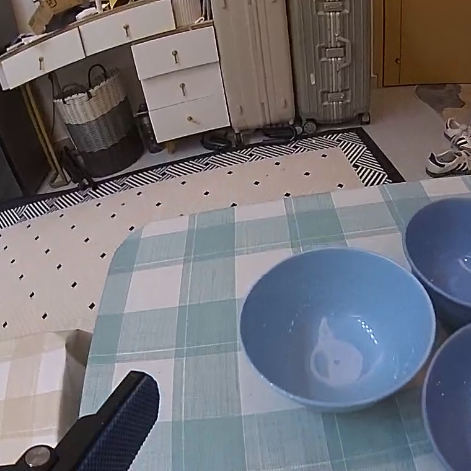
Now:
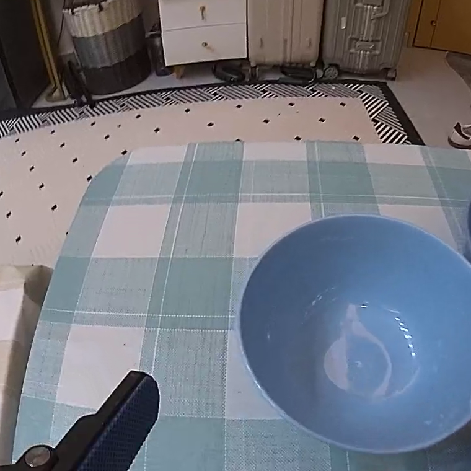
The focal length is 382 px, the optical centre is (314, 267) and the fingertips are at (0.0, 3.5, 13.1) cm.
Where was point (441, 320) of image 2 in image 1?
[394, 317]
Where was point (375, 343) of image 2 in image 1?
[348, 343]
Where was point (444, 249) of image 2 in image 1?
[389, 264]
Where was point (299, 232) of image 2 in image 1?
[277, 267]
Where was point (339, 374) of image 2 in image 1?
[324, 369]
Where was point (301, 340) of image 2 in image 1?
[292, 347]
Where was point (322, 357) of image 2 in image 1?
[309, 358]
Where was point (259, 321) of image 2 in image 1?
[255, 332]
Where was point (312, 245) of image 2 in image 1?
[287, 275]
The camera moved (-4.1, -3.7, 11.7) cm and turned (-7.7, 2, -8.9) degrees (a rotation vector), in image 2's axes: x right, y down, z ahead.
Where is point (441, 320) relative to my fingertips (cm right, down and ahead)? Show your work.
Match in image 1: (394, 317)
Lens distortion: small
Without the rotation = (394, 317) rotated by (7.7, -2, 8.9) degrees = (375, 276)
Parallax in x = 375 - 441 = -66 px
Pixels from centre = 375 - 314 = 61 px
Depth = (focal length * move right - pixels from centre * move ahead) / parallax = (382 * (-4.1) - 61 * 11.7) / (-66) = (-1566.2 - 713.7) / (-66) = -2279.9 / (-66) = 34.5 cm
Right of the camera: about 12.0 cm
Down from the camera: about 5.1 cm
Offset = (right, down, depth) - fingertips = (12.0, 5.1, 34.5) - (0.0, 3.5, 13.1) = (12.0, 1.6, 21.4) cm
Between the fingers? no
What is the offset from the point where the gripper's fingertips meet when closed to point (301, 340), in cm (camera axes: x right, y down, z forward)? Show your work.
Match in image 1: (292, 347)
Lens distortion: small
Without the rotation = (292, 347) rotated by (7.7, -2, 8.9) degrees = (271, 290)
Parallax in y = 290 - 340 = -50 px
Pixels from centre = 290 - 267 = 23 px
Depth = (focal length * move down - pixels from centre * move ahead) / parallax = (382 * (-3.7) - 23 * 11.7) / (-50) = (-1413.4 - 269.1) / (-50) = -1682.5 / (-50) = 33.6 cm
Right of the camera = (x - centre x) * depth / focal length = (301 - 314) * 33.6 / 382 = -1.1 cm
Down from the camera = (y - centre y) * depth / focal length = (340 - 267) * 33.6 / 382 = 6.4 cm
Offset = (right, down, depth) - fingertips = (-1.1, 6.4, 33.6) - (0.0, 3.5, 13.1) = (-1.1, 2.9, 20.5) cm
Between the fingers? no
